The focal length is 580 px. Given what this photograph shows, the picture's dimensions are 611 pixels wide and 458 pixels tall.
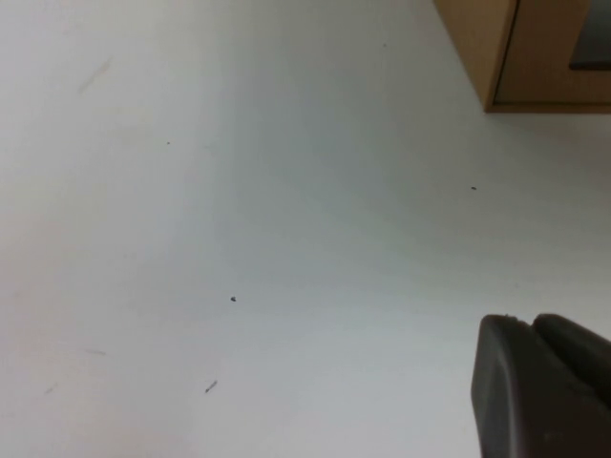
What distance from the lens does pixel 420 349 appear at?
0.29 metres

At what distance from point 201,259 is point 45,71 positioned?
309mm

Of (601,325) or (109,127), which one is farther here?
(109,127)

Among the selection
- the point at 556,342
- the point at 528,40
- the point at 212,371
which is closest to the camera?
the point at 556,342

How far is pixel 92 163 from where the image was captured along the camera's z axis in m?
0.42

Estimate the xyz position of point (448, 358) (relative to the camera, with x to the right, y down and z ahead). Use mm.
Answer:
(73, 59, 284)

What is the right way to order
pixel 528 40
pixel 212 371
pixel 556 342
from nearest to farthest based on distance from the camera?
1. pixel 556 342
2. pixel 212 371
3. pixel 528 40

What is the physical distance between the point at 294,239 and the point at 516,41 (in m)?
0.22

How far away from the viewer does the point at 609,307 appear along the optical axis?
30.5cm

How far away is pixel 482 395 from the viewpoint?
0.11m

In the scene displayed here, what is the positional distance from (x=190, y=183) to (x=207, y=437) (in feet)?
0.62

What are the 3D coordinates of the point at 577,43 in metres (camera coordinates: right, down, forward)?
(0.196, -0.137, 0.411)

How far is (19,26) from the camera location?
61.6 centimetres

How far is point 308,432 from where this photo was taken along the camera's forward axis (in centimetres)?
25.8

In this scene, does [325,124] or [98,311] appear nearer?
[98,311]

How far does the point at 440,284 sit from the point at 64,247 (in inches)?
8.80

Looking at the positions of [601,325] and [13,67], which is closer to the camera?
[601,325]

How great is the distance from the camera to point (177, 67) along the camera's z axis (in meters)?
0.53

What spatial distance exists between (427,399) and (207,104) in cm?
30.9

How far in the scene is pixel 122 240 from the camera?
0.35 metres

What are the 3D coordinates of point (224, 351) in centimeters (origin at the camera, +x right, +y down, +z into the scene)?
(-3.7, 5.8, 29.1)

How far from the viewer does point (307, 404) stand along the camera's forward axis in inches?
10.55

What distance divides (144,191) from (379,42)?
284 millimetres
